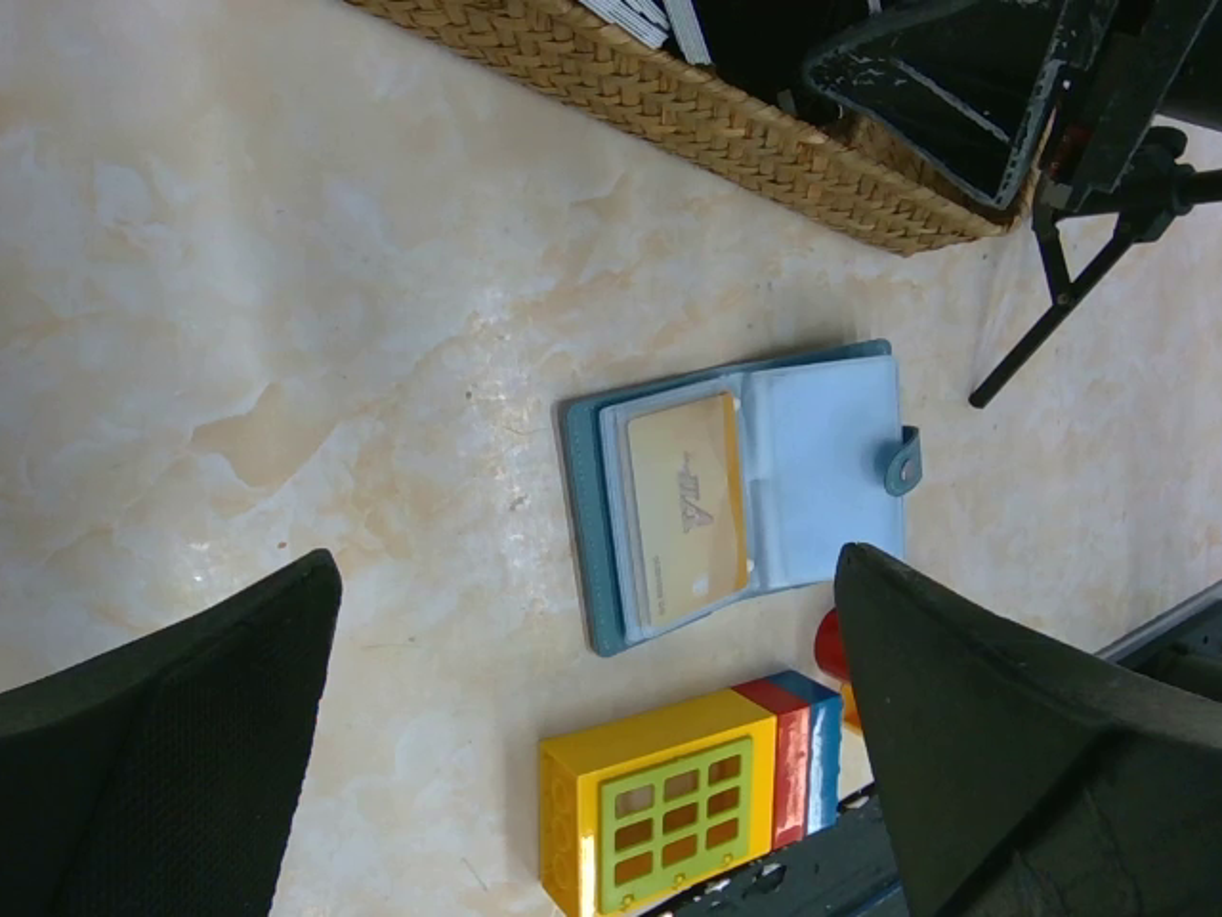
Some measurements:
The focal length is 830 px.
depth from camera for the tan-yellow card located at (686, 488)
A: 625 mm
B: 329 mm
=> B
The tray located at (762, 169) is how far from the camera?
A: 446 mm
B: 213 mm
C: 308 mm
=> C
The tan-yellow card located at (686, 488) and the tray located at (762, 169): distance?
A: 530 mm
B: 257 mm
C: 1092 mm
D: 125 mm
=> D
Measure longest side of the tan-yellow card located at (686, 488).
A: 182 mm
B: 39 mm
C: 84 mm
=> C
